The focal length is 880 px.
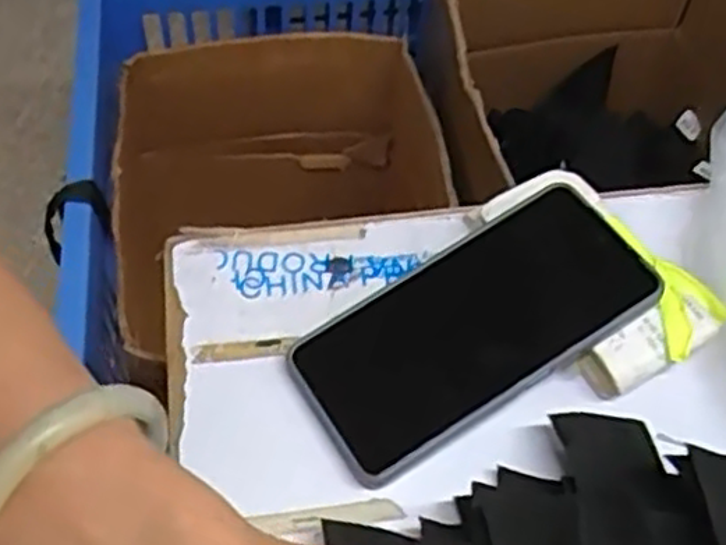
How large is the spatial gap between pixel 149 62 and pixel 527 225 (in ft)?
2.173

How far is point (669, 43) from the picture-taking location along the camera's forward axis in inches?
47.23

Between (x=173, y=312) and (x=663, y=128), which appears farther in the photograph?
(x=663, y=128)

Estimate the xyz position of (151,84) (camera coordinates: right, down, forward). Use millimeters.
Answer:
(-243, -216, 999)

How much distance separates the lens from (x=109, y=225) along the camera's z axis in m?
0.838

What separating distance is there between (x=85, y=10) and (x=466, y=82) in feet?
1.382

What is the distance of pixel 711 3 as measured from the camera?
1.131 m

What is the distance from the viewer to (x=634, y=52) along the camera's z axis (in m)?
1.206

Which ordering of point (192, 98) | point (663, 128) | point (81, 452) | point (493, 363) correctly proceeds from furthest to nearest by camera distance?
point (663, 128), point (192, 98), point (493, 363), point (81, 452)

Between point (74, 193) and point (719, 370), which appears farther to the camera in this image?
point (74, 193)

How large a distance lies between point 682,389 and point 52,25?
1427 millimetres

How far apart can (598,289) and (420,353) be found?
88 mm

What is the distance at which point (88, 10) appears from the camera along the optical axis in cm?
95.8

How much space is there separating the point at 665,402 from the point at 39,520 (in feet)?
0.978

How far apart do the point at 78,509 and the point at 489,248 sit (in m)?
0.260

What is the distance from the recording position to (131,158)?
1023 millimetres

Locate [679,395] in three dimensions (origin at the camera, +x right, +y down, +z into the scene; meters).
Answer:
(0.149, 0.057, 0.422)

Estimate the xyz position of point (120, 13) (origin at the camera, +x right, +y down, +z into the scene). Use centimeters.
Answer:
(-29.1, -31.1, 104.2)

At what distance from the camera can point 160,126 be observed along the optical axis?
102.6 cm

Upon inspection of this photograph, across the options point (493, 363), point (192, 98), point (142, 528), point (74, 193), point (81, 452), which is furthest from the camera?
point (192, 98)

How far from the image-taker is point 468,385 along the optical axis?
1.310 feet

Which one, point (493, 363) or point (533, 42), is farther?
point (533, 42)

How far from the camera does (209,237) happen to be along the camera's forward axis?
18.07 inches
